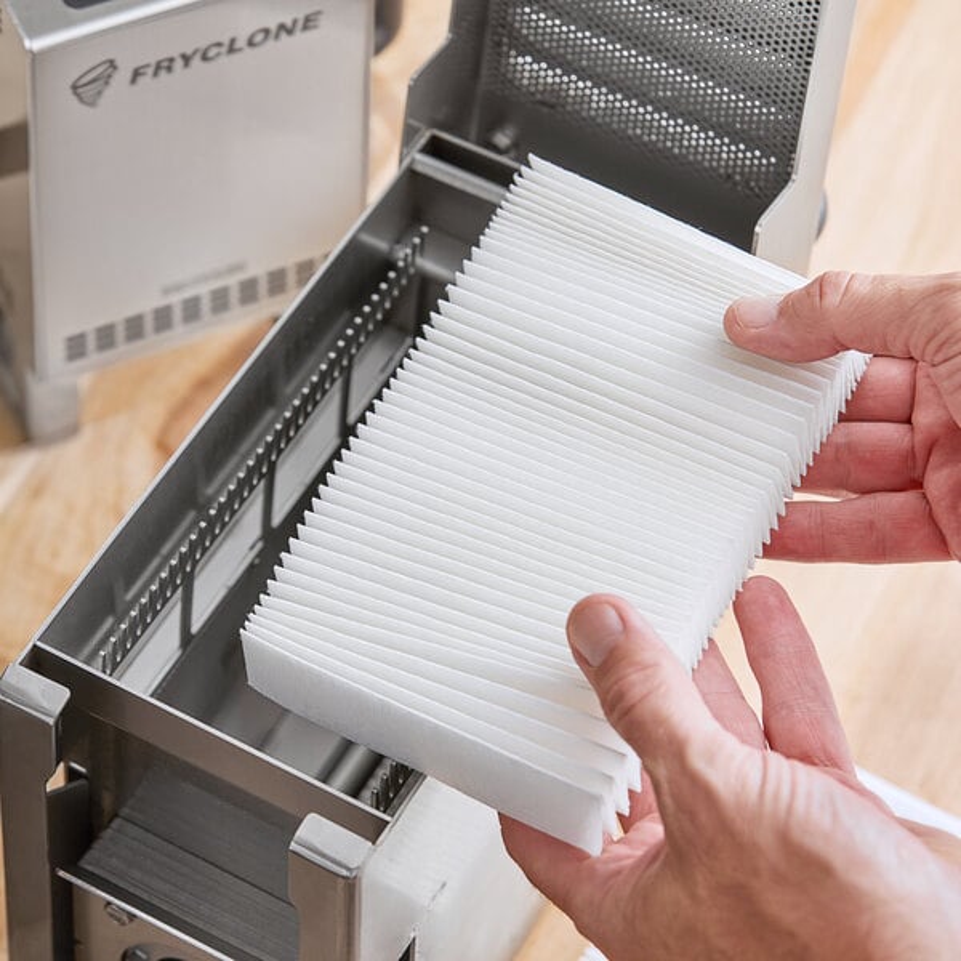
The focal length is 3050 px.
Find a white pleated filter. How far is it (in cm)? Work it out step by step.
Position in the image: (540, 498)
Endpoints: (386, 753), (703, 234)
Apparent size = √((703 - 386)² + (753 - 234)²) = 608 px
Real size ≈ 17.5 cm
Depth = focal length × real size / apparent size = 3050 × 17.5 / 608 = 87.8 cm
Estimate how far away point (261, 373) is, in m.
0.934
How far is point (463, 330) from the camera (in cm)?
91.5
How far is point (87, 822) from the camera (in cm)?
91.1
